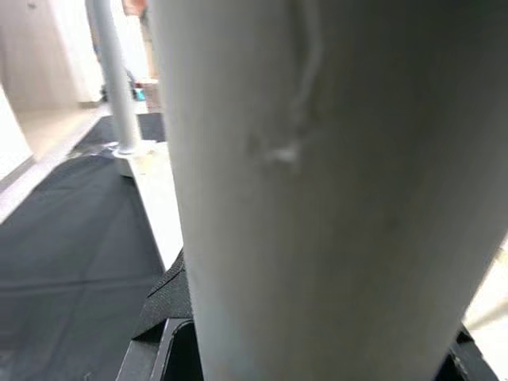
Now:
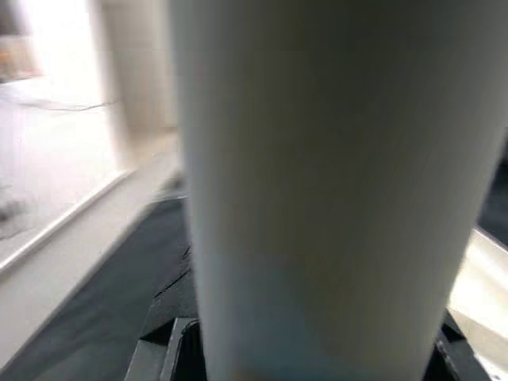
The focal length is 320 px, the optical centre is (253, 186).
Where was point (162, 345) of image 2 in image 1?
on the gripper
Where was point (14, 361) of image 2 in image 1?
out of view
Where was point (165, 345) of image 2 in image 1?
on the gripper
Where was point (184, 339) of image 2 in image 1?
on the gripper
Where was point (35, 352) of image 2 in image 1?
out of view
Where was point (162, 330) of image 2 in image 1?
on the gripper
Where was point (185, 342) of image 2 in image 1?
on the gripper
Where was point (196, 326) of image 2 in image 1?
on the gripper
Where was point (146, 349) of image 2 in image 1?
on the gripper
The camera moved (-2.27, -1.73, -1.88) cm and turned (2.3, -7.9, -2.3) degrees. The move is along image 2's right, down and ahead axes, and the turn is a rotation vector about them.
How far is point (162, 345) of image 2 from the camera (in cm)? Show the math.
Match in image 1: it moves with the camera, so can't triangulate
Depth ≈ 6.4 cm
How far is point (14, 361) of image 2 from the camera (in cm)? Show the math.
Match in image 1: out of view, so can't triangulate
Depth ≈ 30.1 cm
